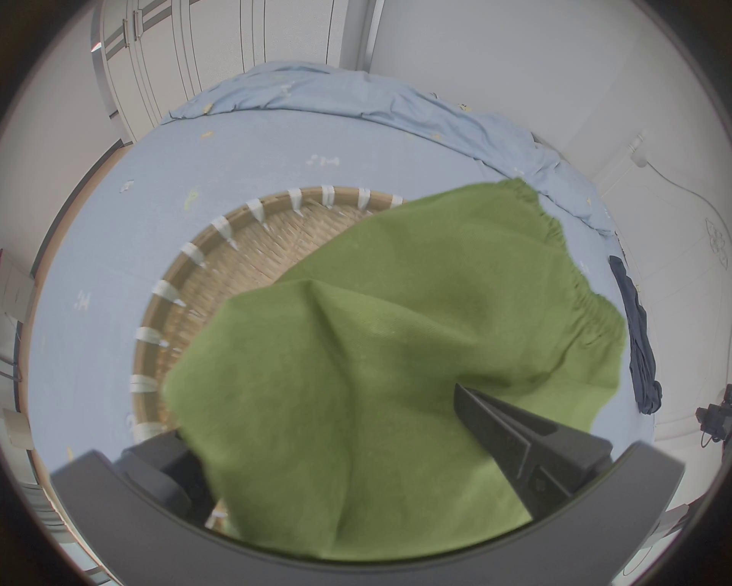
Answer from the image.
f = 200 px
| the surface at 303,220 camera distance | 6 in |
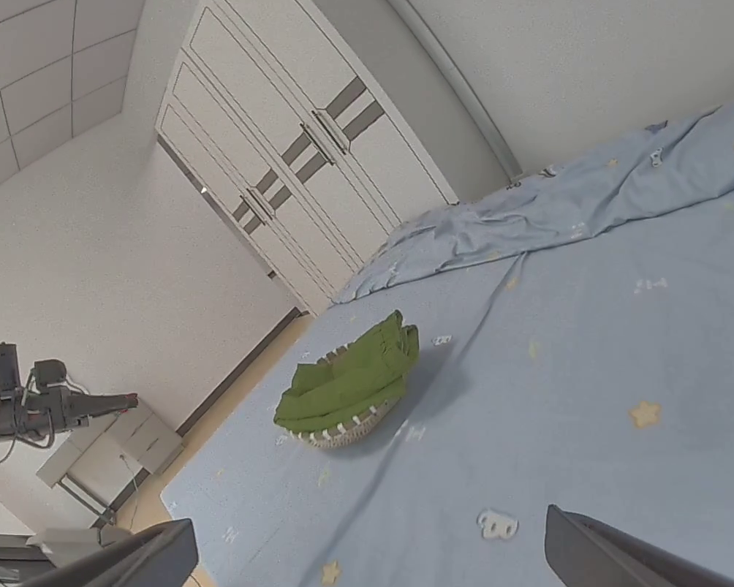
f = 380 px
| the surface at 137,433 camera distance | 108 in |
